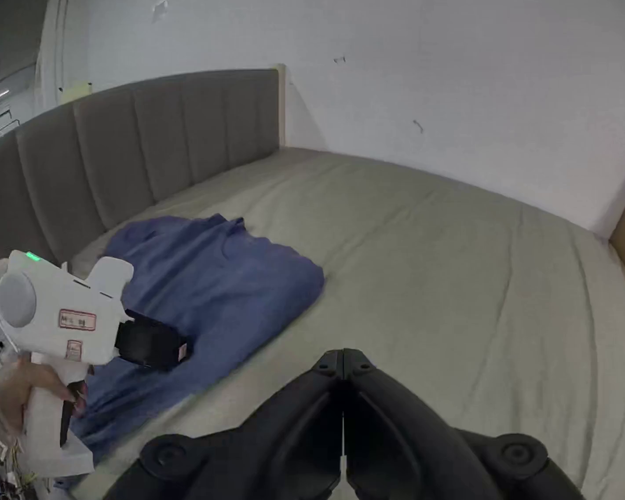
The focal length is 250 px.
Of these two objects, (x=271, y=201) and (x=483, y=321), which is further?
(x=271, y=201)

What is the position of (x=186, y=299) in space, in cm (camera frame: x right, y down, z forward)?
(-19.4, 7.4, 35.0)

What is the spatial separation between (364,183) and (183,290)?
562mm

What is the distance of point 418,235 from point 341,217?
0.17 metres

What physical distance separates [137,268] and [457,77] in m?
1.03

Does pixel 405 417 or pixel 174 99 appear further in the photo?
pixel 174 99

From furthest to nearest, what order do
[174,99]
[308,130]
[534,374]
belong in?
[308,130] > [174,99] > [534,374]

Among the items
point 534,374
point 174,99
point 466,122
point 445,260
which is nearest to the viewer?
point 534,374

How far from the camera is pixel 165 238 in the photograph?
1.500 feet

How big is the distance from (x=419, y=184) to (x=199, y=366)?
74.9 cm

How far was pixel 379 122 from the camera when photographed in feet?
2.77

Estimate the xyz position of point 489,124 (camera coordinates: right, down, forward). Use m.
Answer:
(0.586, -0.433, 0.631)

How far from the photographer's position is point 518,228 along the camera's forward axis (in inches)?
20.47

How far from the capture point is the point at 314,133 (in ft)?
3.31

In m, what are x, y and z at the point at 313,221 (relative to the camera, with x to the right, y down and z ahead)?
(0.002, -0.059, 0.527)

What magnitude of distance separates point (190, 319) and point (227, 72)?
790 mm

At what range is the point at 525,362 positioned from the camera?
0.24m

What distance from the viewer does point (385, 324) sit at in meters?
0.32

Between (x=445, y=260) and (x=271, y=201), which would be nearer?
(x=445, y=260)

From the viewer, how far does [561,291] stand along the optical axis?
0.33m

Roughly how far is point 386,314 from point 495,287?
0.22 m

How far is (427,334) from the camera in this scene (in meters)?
0.30

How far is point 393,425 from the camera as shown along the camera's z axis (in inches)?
2.30
